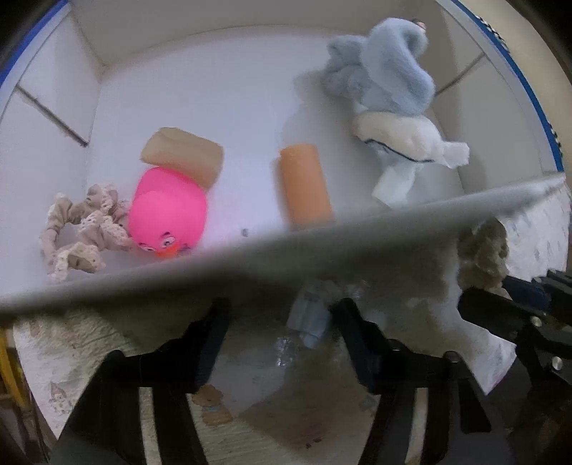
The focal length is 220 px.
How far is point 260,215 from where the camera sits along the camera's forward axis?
0.390 ft

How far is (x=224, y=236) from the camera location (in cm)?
11.5

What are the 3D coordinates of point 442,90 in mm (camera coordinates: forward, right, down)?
(136, 160, -154)

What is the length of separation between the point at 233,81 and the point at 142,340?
0.18 m

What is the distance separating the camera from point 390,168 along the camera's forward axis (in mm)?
127

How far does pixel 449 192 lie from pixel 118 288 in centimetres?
25.0

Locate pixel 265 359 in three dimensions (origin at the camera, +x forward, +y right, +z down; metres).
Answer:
(0.102, -0.009, 0.060)

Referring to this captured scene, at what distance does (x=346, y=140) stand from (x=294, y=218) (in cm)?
6.7

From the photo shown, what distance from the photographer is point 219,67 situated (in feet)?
0.40

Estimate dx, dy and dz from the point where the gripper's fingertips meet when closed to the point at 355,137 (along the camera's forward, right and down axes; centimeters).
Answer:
(0.2, 5.0, -10.8)

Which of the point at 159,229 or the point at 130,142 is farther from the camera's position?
the point at 130,142

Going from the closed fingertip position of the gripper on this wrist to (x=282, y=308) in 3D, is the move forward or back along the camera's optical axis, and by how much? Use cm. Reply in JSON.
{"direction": "back", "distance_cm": 2.1}

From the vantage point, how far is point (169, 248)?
87 mm

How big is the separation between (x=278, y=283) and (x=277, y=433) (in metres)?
0.09

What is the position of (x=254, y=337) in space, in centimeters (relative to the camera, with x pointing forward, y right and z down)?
(10.5, -1.5, 4.8)

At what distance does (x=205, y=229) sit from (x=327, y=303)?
76mm

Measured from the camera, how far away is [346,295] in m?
0.12

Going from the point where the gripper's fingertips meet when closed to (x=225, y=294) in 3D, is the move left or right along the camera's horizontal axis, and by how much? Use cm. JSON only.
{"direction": "left", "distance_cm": 3.0}

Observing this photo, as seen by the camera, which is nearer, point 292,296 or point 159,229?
point 159,229

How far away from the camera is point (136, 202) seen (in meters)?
0.08

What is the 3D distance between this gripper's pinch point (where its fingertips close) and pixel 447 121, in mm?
226

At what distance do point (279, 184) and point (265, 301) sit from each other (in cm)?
6.5

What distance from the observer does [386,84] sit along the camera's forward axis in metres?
0.09

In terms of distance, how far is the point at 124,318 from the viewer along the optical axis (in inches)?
3.79

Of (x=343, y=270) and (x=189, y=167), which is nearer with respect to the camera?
(x=189, y=167)
